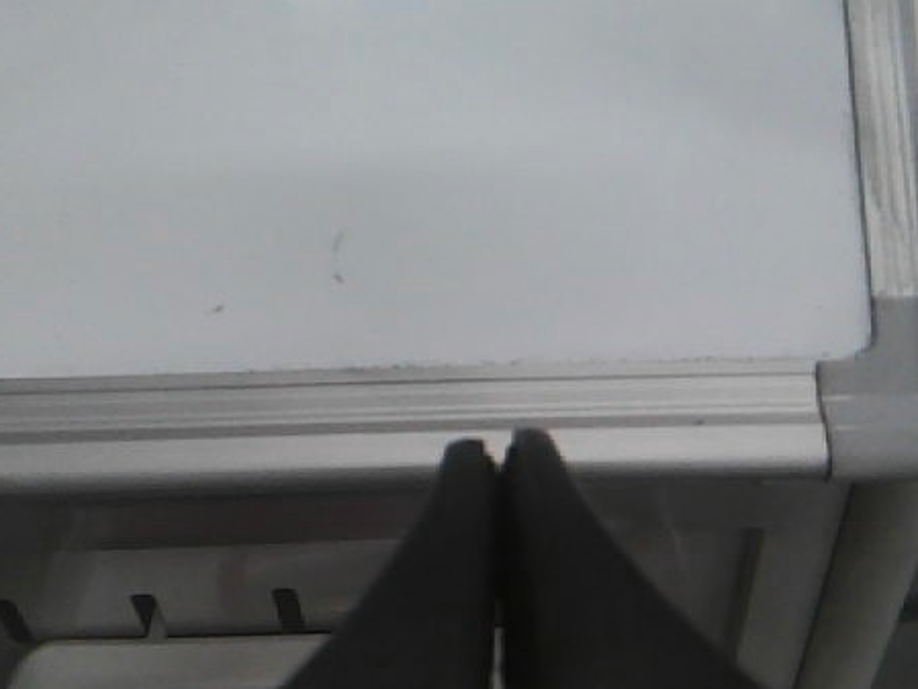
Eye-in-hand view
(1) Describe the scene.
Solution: A pale, flat white surface with a few small dark marks fills the top of the view, edged by a ridged silver frame with a grey corner piece at the right. Below the frame are grey parts, including a panel with dark slots at the lower left. Two dark, blurry gripper fingers reach up from the bottom.
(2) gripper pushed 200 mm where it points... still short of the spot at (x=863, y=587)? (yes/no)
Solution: No.
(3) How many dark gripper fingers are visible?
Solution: Two dark gripper fingers are visible.
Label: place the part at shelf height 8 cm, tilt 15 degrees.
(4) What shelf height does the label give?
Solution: 8 cm
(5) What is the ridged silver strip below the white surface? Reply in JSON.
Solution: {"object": "metal edge frame"}
